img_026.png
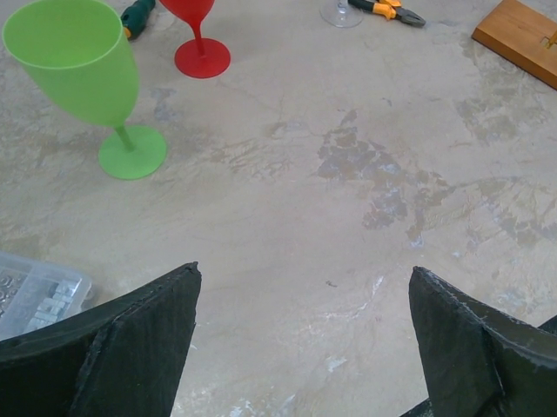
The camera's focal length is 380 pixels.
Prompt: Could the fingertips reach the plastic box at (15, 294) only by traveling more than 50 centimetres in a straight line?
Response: no

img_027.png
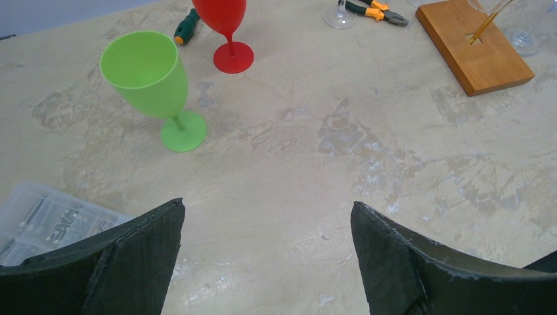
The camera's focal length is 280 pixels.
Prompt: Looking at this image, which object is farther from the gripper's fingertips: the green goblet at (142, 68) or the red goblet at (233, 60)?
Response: the red goblet

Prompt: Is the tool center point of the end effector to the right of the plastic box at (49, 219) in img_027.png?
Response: yes

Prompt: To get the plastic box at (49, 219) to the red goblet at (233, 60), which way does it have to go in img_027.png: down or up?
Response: up

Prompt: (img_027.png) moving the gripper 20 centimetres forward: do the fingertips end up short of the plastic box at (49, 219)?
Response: no

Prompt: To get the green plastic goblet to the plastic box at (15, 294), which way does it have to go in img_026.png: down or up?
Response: down

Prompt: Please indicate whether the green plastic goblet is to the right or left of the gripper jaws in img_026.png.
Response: left

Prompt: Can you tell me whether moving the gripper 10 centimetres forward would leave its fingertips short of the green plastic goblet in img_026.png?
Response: yes

